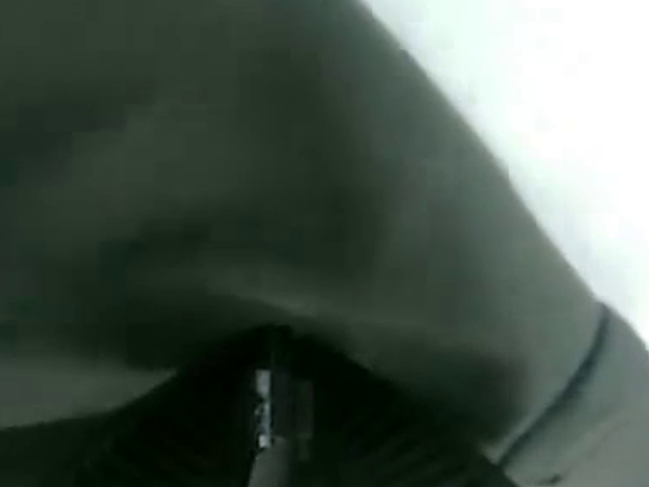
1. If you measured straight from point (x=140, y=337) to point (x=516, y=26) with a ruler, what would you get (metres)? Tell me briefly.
approx 0.074 m
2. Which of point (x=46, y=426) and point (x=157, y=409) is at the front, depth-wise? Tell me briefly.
Point (x=157, y=409).
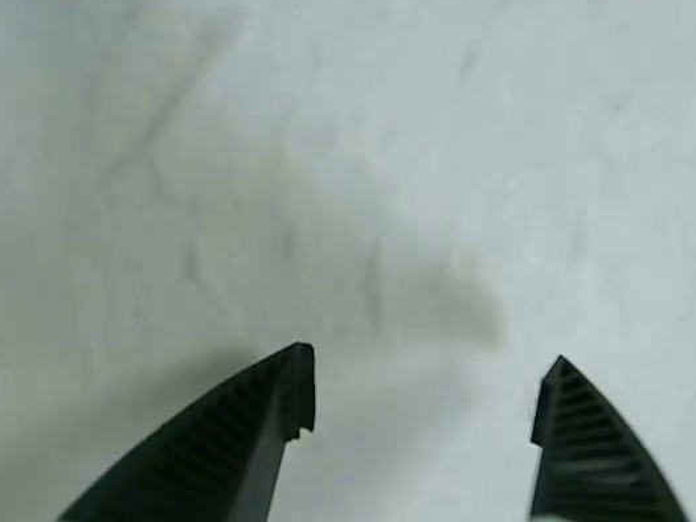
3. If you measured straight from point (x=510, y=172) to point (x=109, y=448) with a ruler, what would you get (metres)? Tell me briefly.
approx 0.111 m
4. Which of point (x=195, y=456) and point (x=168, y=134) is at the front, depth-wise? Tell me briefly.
Point (x=195, y=456).
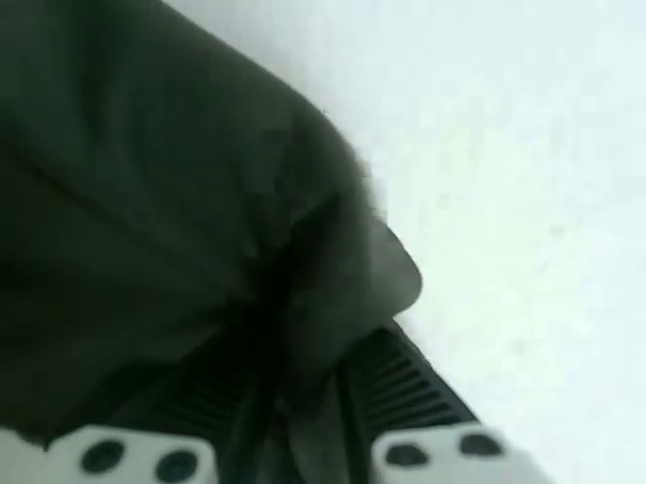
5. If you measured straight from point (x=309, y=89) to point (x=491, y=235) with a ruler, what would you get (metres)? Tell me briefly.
approx 0.066 m
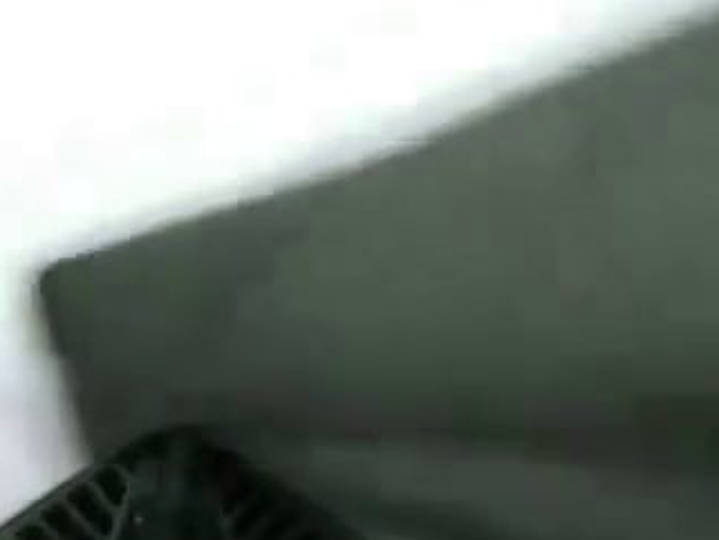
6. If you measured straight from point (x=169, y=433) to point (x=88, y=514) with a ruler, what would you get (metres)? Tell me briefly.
approx 0.018 m
